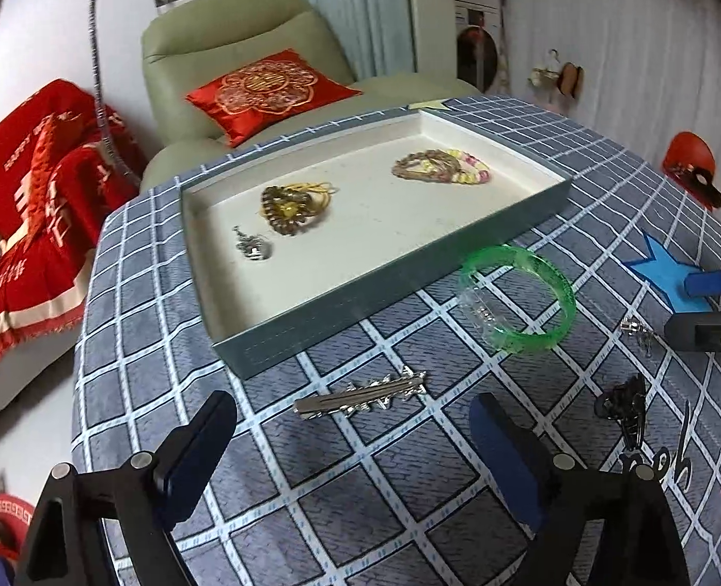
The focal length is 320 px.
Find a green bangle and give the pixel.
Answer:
(515, 296)

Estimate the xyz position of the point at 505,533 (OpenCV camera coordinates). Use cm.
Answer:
(6.2, 10.0, 9.5)

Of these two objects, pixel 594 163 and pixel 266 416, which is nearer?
pixel 266 416

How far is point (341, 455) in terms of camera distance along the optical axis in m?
0.13

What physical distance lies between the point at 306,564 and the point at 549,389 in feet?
0.47

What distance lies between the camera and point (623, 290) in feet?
0.57

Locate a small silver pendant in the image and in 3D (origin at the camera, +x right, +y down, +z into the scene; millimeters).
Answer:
(253,246), at (-76, -34, 218)

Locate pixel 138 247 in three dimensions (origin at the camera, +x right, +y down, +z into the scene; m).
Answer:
(-0.217, -0.047, 0.256)

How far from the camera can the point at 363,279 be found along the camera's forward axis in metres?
0.15

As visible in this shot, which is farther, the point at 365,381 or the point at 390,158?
the point at 390,158

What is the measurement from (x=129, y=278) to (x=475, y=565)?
0.31m

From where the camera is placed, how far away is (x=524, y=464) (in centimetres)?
6.4

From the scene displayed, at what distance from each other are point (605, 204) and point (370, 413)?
30.5 cm

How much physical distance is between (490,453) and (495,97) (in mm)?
658

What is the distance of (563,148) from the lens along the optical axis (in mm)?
336

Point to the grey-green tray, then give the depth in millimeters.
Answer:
(399, 284), 173 millimeters

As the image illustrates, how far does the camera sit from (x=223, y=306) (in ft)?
0.62

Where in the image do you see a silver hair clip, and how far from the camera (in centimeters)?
[360, 397], 14.3 centimeters

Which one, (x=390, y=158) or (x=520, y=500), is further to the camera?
(x=390, y=158)

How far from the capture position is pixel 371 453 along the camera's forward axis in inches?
5.06

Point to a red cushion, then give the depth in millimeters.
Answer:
(270, 88), 760 millimeters

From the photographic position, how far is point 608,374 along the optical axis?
5.35 inches
